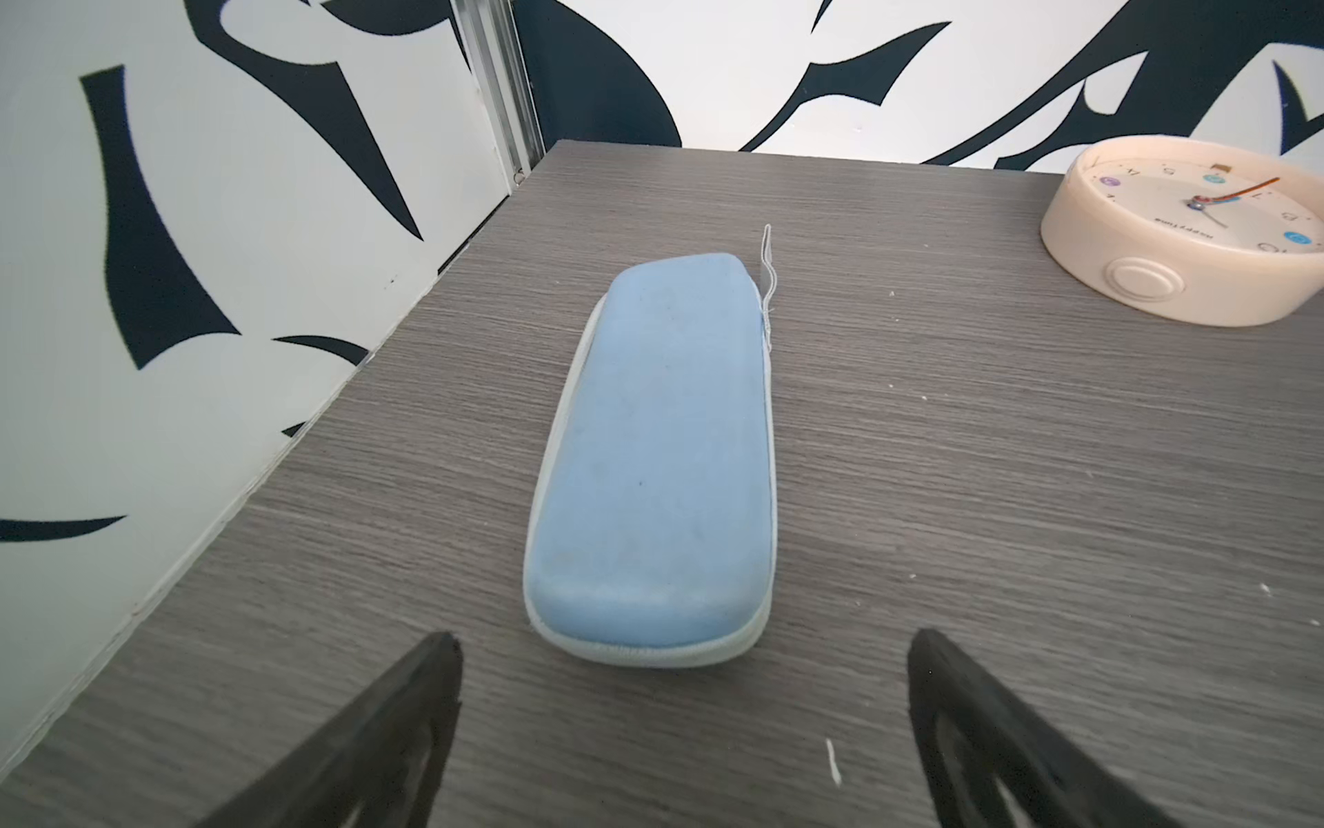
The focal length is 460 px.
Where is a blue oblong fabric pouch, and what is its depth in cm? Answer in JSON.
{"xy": [650, 550], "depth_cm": 13.5}
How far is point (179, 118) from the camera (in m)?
0.208
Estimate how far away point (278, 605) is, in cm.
16.7
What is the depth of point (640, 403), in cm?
17.1
